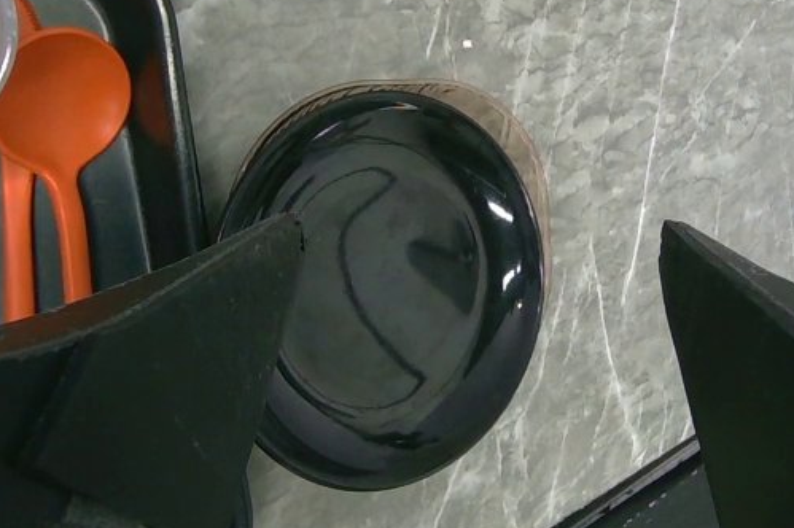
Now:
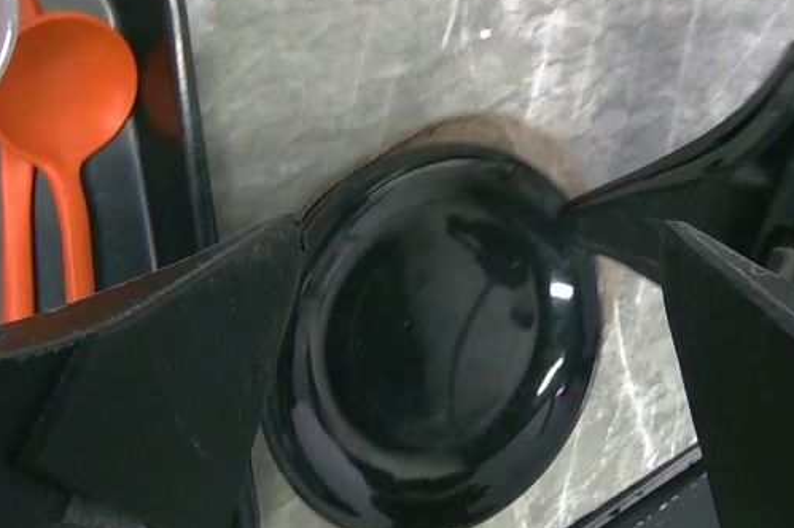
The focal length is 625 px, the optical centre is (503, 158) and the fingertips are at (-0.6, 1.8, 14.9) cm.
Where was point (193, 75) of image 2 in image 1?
[184, 86]
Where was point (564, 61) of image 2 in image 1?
[544, 69]
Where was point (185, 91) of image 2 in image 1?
[176, 101]
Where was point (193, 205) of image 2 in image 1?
[185, 210]
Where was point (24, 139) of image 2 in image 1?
[24, 148]
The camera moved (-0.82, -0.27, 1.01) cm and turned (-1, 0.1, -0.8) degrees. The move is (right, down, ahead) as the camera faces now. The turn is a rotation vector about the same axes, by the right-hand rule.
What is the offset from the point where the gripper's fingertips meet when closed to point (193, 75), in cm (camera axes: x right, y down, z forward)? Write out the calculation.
In image 1: (184, 86)
Lens distortion: small, but the parallax is too slight for a reliable depth
Depth ~ 18.9 cm
Right of the camera = (x - centre x) * depth / focal length = (193 - 503) * 18.9 / 625 = -9.4 cm
Down from the camera = (y - centre y) * depth / focal length = (75 - 158) * 18.9 / 625 = -2.5 cm
From the fingertips = (right, down, depth) - fingertips = (-9.4, -2.5, 18.9) - (-0.6, 1.8, 14.9) = (-8.8, -4.3, 4.0) cm
Between the fingers? no
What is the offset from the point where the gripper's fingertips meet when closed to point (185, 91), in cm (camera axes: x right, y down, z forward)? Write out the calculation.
In image 1: (176, 101)
Lens distortion: small
Without the rotation = (176, 101) rotated by (1, -0.1, 0.8) degrees = (175, 85)
Disparity in x = 175 - 185 = -10 px
Pixels from centre = 175 - 503 = -328 px
Depth = (focal length * move right - pixels from centre * move ahead) / disparity = (625 * (-0.82) - (-328) * 1.01) / (-10) = (-512.5 - (-331.28)) / (-10) = -181.22 / (-10) = 18.1 cm
Right of the camera = (x - centre x) * depth / focal length = (185 - 503) * 18.1 / 625 = -9.2 cm
Down from the camera = (y - centre y) * depth / focal length = (91 - 158) * 18.1 / 625 = -1.9 cm
From the fingertips = (right, down, depth) - fingertips = (-9.2, -1.9, 18.1) - (-0.6, 1.8, 14.9) = (-8.6, -3.7, 3.2) cm
Between the fingers? no
